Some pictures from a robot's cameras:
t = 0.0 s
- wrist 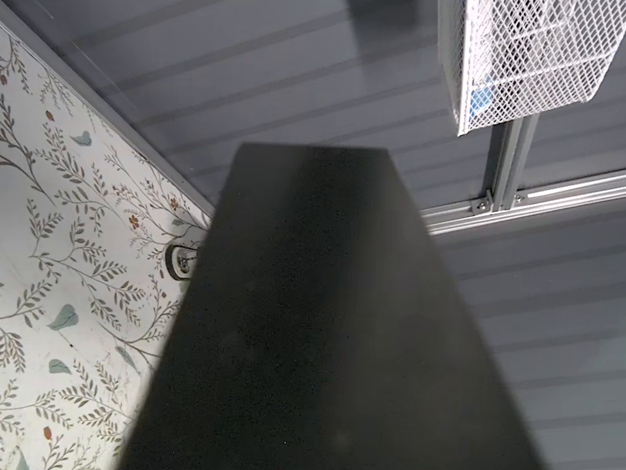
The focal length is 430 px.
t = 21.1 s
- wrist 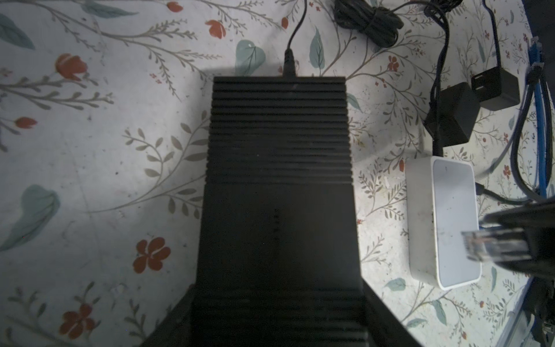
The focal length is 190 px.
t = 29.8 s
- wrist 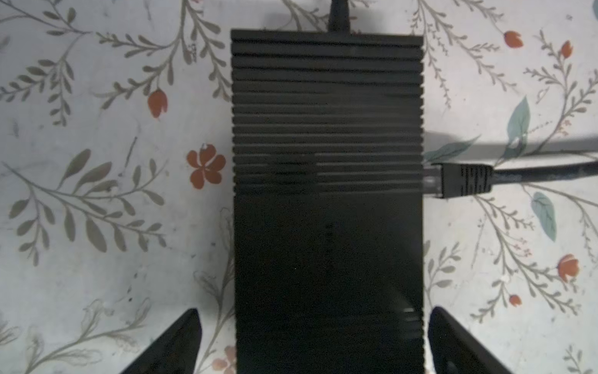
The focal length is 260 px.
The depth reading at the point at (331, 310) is 0.09 m.
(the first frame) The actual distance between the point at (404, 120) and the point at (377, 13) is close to 0.16 m.
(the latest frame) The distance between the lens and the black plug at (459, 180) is 0.10 m.
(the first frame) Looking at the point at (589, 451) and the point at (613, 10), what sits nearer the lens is the point at (613, 10).
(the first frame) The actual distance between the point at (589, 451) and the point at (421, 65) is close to 0.55 m.
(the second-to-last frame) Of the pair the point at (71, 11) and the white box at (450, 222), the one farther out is the white box at (450, 222).
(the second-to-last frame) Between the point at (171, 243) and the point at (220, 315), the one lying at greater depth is the point at (171, 243).
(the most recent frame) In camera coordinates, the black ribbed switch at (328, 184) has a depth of 0.09 m.
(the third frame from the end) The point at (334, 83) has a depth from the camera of 0.51 m.
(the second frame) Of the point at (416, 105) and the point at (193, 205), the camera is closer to the point at (193, 205).
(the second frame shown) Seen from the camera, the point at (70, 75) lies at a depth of 0.09 m.
